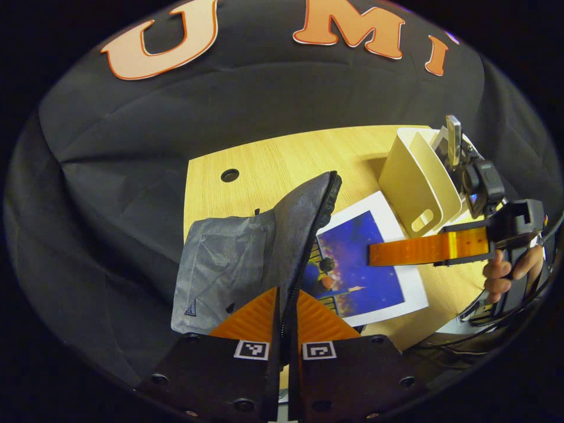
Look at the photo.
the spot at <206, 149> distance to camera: 556 mm
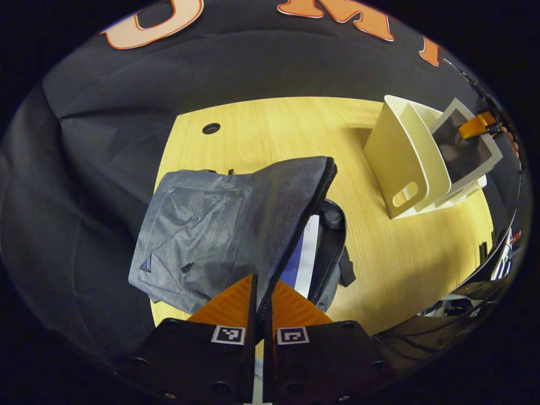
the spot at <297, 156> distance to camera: 409 mm
